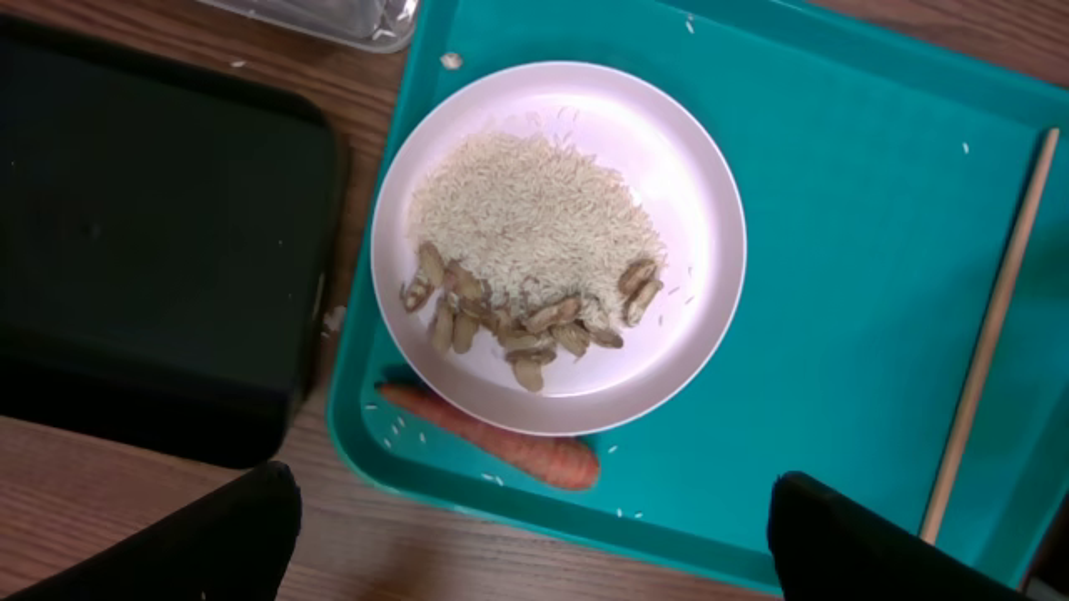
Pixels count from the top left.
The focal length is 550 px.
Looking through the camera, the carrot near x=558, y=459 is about 29.1 centimetres away.
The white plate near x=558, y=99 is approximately 18.8 centimetres in width.
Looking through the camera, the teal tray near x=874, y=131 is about 27.8 centimetres away.
